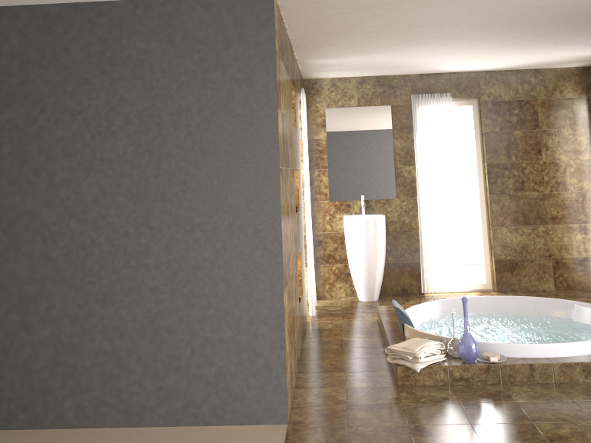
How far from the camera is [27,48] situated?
4012mm

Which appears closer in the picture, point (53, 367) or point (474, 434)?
point (474, 434)

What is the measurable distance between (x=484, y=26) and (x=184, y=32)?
2.53m

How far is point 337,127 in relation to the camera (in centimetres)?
772

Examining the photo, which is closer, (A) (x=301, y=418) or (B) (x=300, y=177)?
(A) (x=301, y=418)

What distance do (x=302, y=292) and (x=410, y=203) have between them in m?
2.24

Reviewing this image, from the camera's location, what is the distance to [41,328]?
412 centimetres

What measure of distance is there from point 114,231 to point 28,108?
93 cm

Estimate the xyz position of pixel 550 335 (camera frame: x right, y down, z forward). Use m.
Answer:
(1.97, 0.85, 5.45)

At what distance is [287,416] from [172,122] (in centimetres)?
180

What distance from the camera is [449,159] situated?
25.1ft

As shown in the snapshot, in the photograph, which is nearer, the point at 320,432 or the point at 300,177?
the point at 320,432

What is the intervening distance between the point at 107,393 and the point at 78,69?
190cm

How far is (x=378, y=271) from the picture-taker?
24.4ft

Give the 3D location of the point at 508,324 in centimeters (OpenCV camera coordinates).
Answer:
(177, 83, 585)

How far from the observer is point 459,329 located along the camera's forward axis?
18.8 ft

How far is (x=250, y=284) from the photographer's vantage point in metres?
4.03

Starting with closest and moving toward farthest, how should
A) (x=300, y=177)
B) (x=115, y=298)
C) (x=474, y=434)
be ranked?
(x=474, y=434)
(x=115, y=298)
(x=300, y=177)

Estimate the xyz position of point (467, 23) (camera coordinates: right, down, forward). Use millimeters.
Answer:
(1347, -1517, 4982)

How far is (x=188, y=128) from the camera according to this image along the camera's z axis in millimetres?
3988

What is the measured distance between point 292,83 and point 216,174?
1818 mm

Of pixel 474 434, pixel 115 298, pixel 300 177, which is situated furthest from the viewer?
pixel 300 177

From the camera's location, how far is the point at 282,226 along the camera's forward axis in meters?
4.04
